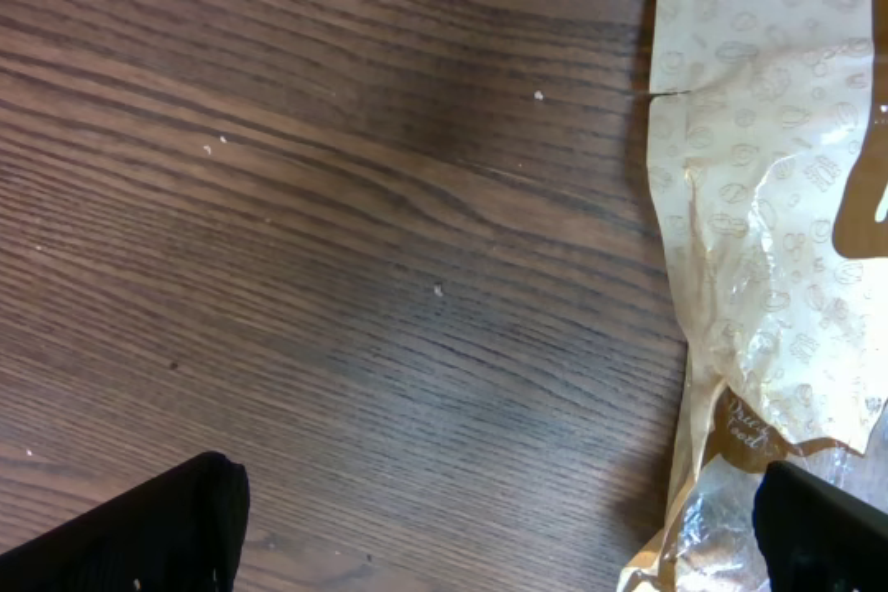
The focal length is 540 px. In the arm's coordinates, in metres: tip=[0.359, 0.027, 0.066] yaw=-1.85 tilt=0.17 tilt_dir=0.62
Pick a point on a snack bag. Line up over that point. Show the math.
Snack bag: pixel (834, 150)
Going straight down, the gripper lands at: (525, 327)
Error right in the image ≈ 0.066 m
Error up in the image ≈ 0.056 m
Image right, in the arm's axes = (cos(yaw), sin(yaw)) = (cos(-1.85), sin(-1.85)) = (-0.276, -0.961)
Image up, in the arm's axes = (-sin(yaw), cos(yaw)) = (0.961, -0.276)
Move = error right × image right + error up × image up = 0.066 × (-0.276, -0.961) + 0.056 × (0.961, -0.276) = (0.036, -0.079) m
New position = tip + move = (0.359, 0.027) + (0.036, -0.079) = (0.395, -0.052) m
Length of the move = √(0.036² + (-0.079)²) = 0.087 m
Already lined up (within 0.02 m)? 0.087 ≥ 0.02, so no
